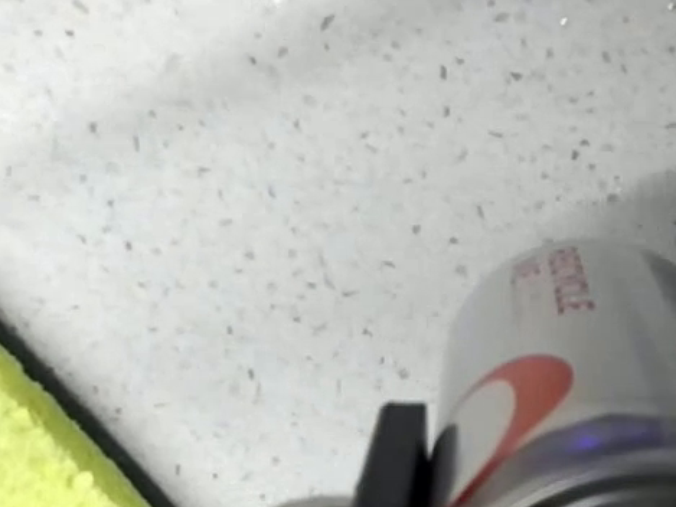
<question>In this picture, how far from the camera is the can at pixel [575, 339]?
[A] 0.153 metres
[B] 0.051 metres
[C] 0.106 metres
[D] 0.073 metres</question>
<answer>[A]</answer>
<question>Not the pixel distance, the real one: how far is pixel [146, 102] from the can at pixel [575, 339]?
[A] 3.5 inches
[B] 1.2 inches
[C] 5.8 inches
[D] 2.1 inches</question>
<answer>[C]</answer>
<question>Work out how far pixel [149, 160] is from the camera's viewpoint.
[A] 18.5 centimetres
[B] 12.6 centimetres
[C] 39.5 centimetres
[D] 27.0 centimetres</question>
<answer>[D]</answer>
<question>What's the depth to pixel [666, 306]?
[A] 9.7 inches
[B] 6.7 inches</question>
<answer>[B]</answer>
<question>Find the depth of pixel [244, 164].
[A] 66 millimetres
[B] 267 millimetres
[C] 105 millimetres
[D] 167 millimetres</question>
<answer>[B]</answer>
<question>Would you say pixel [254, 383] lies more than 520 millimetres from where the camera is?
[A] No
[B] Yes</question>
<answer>[A]</answer>
